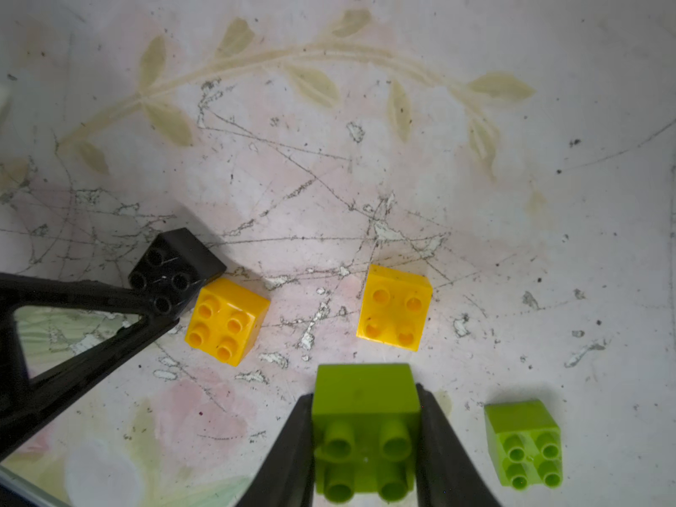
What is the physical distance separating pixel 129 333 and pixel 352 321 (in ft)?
0.378

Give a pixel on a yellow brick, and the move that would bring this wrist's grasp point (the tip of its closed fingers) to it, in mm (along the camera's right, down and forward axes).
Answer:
[226,320], offset (-64, -19, 53)

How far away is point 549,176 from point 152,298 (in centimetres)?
20.6

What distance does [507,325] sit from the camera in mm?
148

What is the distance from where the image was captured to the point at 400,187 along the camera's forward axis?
5.60 inches

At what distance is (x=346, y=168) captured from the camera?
0.145 meters

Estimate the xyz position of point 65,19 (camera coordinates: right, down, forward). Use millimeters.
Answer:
(-135, -109, 152)

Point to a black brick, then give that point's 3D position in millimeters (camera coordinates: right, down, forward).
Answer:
(179, 263), at (-77, 4, 147)

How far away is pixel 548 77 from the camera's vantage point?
12.2cm

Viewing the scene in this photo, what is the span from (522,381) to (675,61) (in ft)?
0.519

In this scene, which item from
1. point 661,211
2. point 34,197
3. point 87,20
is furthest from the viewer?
point 34,197

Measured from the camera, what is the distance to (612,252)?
5.19 inches

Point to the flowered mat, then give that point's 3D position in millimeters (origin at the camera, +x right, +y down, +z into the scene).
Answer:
(530, 220), at (97, -15, 135)

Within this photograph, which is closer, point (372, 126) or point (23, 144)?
point (372, 126)

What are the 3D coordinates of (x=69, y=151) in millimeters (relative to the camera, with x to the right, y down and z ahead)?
(-146, -52, 167)

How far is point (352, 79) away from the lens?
136 millimetres

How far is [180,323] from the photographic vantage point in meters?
0.179

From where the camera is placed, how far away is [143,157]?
0.161 meters

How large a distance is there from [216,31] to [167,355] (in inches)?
6.74

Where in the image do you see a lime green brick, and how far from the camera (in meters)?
[365, 442], 0.083 meters

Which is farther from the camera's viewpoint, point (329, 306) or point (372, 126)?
point (329, 306)
